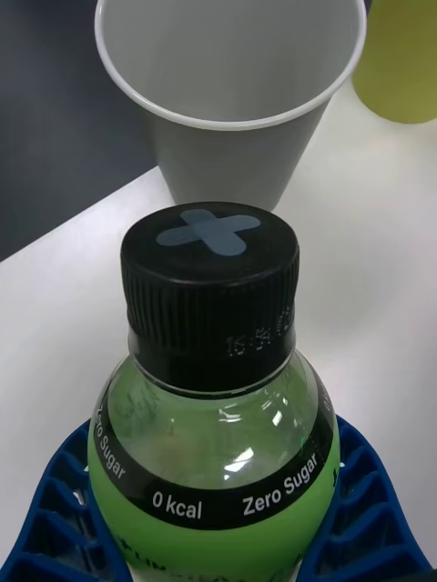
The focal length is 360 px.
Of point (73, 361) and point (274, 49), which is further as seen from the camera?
point (73, 361)

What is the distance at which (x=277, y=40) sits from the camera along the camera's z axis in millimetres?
376

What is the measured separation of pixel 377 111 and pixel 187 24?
30.4 centimetres

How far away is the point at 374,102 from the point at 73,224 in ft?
1.495

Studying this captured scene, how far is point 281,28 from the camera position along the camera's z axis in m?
0.362

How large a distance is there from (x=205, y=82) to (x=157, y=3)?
113 millimetres

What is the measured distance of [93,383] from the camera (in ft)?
1.412

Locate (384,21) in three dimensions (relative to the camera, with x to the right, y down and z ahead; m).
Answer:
(0.196, -0.318, 0.414)

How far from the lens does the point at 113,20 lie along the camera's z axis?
0.956 ft

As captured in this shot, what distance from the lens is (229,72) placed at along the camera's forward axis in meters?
0.431

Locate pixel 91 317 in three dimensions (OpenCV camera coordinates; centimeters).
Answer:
(-15.8, 3.1, 45.0)

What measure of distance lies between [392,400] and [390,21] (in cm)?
43.9

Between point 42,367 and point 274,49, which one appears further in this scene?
point 42,367

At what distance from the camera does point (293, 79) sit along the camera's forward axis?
395 mm

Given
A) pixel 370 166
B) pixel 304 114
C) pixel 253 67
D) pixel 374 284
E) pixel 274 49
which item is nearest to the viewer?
pixel 304 114

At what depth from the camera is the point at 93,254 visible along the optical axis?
47.0cm

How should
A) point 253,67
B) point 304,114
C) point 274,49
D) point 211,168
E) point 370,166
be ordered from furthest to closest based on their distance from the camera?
point 370,166
point 253,67
point 274,49
point 211,168
point 304,114

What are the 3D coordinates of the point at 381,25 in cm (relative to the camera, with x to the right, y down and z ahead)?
(19.5, -31.7, 42.1)

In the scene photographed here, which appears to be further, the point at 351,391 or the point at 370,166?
the point at 370,166

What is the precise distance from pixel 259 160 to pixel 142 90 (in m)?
0.164

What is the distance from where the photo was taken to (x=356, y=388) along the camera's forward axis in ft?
1.399

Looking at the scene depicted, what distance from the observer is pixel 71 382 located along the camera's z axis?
0.431m

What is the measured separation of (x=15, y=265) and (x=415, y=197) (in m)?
0.545
